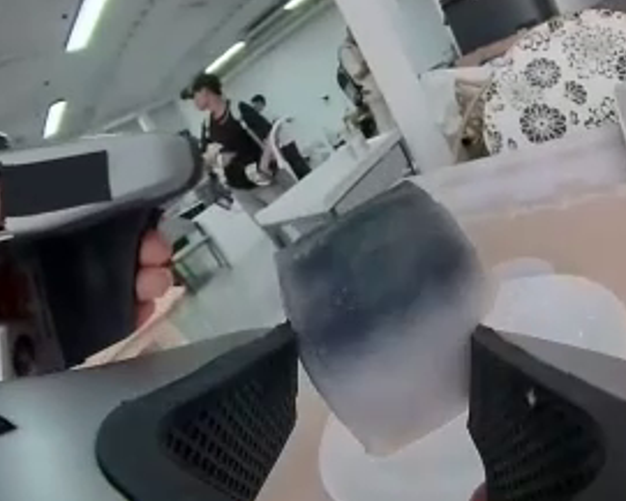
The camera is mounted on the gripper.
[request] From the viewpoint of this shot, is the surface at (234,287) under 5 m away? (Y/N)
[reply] Y
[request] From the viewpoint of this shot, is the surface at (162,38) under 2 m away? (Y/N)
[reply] N
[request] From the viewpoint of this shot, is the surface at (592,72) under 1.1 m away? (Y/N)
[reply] Y
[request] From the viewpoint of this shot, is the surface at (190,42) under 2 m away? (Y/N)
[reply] N
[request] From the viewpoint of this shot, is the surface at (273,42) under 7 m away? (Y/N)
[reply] Y
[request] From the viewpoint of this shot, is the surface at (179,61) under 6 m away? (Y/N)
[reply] Y
